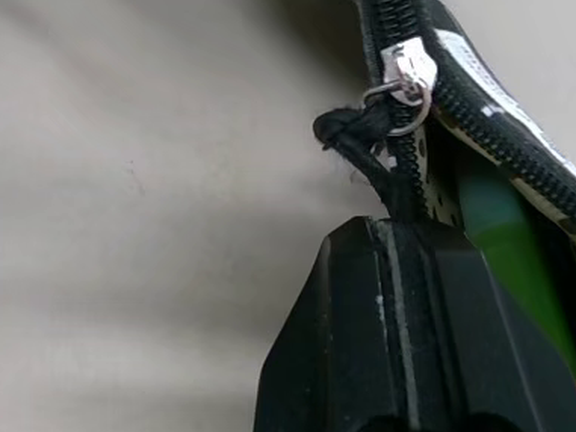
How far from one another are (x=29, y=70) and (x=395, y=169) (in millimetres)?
127

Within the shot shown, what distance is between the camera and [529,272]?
0.104 metres

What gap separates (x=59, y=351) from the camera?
15.8 cm

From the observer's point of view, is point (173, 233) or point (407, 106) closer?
point (407, 106)

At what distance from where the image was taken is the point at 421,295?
0.069m

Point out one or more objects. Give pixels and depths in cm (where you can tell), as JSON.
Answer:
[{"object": "highlighter", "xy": [514, 266], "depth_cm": 10.4}, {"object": "silver zipper slider", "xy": [408, 88], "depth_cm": 9.2}, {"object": "black pull cord", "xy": [362, 132]}]

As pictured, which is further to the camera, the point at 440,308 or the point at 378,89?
the point at 378,89

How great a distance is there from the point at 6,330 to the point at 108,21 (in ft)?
0.315

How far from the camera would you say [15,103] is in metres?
0.171

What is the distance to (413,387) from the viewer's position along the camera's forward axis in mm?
61

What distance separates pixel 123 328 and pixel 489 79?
114mm

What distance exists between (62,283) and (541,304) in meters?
0.119

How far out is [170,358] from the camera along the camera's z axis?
16.6 centimetres

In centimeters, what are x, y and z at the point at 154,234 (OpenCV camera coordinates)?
(-3.8, 0.5, 17.4)

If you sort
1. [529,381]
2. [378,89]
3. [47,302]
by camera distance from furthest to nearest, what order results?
[47,302] > [378,89] > [529,381]

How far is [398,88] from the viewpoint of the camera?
92mm

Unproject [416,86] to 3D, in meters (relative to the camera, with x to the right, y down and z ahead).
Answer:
(0.020, -0.020, 0.091)

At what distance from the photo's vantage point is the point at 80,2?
18.6 centimetres
